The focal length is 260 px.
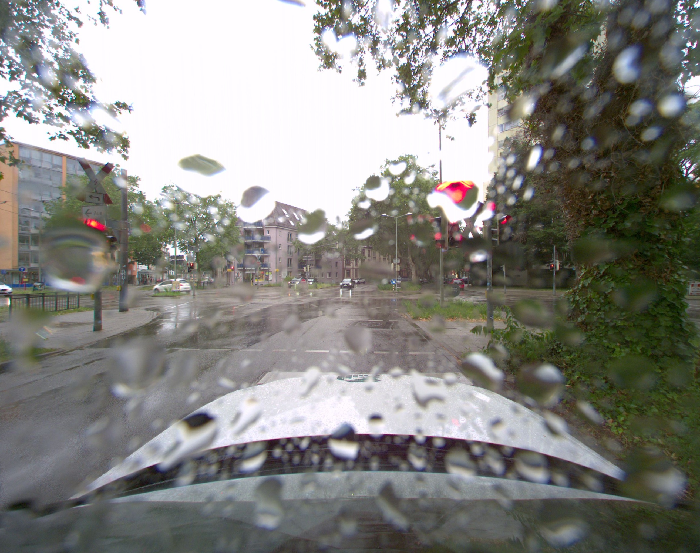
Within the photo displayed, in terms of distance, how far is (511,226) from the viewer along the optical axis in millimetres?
6746

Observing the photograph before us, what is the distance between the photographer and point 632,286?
884 inches

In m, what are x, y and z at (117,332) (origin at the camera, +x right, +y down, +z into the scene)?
(-6.88, 1.64, 7.59)

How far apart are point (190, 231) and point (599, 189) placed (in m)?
39.4

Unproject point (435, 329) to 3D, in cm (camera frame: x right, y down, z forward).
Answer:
(223, 150, 729)

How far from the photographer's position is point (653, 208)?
80.9ft

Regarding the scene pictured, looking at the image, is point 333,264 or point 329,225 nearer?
point 329,225

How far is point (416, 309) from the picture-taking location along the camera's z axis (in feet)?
35.1

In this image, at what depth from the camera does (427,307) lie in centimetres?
1059

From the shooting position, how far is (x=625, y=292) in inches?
898

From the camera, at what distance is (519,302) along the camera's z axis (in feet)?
21.6

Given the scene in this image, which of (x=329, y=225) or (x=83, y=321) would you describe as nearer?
(x=83, y=321)

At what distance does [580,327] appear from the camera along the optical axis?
328 centimetres

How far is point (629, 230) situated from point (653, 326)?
24.3m

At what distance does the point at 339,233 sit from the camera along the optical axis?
2502 inches

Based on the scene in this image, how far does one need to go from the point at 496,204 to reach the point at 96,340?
10663 mm

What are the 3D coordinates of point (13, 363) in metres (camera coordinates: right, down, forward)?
(-6.03, 1.54, 4.63)

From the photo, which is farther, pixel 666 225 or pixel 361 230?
pixel 361 230

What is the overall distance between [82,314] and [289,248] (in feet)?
152

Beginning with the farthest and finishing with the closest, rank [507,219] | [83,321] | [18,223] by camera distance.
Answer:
[18,223], [83,321], [507,219]

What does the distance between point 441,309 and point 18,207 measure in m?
65.9

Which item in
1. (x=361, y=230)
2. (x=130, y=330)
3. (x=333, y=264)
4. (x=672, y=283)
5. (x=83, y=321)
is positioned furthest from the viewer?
(x=333, y=264)

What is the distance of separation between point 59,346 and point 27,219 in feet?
196
